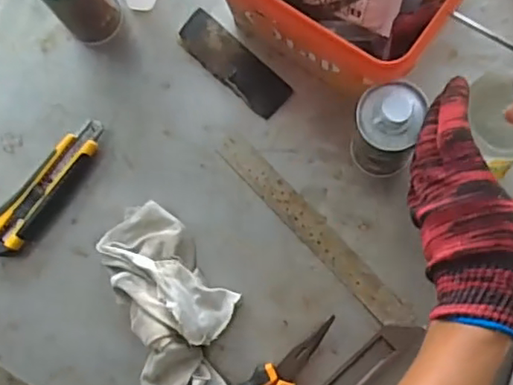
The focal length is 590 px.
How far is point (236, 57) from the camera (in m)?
0.530
